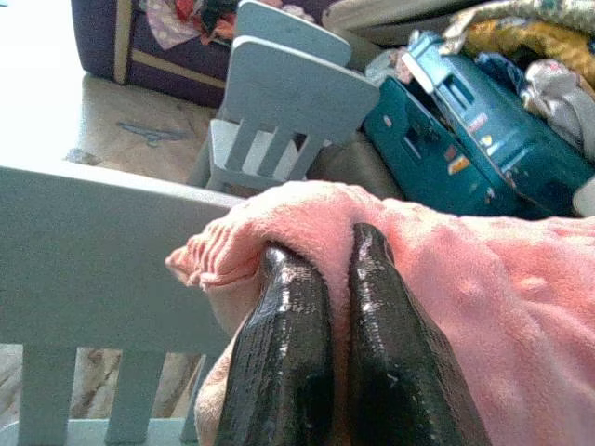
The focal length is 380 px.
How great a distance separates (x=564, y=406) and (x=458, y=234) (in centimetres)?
5.1

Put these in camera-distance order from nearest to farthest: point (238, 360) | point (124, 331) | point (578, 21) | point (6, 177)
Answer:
point (238, 360) → point (6, 177) → point (124, 331) → point (578, 21)

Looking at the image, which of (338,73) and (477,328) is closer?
(477,328)

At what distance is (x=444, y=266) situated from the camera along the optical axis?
108 millimetres

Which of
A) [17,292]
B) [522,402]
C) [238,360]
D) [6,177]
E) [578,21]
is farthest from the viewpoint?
[578,21]

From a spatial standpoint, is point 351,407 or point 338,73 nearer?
point 351,407

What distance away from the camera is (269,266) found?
0.259 feet

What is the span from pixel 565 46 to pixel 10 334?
3.515 ft

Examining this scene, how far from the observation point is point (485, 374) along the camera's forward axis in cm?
9.1

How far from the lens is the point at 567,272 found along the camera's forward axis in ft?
0.415

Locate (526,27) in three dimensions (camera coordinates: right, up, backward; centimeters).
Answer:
(51.4, 44.3, -85.7)

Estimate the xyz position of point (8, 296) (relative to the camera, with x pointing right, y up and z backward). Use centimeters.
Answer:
(-26.6, -6.9, -34.0)

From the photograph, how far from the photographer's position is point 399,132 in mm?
989

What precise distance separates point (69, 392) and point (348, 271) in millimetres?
474

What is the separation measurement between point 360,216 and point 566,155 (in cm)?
77.9

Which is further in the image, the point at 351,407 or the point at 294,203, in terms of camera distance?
the point at 294,203

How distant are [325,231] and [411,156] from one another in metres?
0.898

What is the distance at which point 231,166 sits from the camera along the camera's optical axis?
1022 millimetres

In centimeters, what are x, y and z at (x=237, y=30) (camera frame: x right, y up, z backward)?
(-18.8, 56.3, -110.5)

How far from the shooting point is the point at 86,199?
1.032 ft

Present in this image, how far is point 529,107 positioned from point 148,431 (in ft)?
2.932

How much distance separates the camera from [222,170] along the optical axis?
101.5 centimetres

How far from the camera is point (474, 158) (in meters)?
0.752
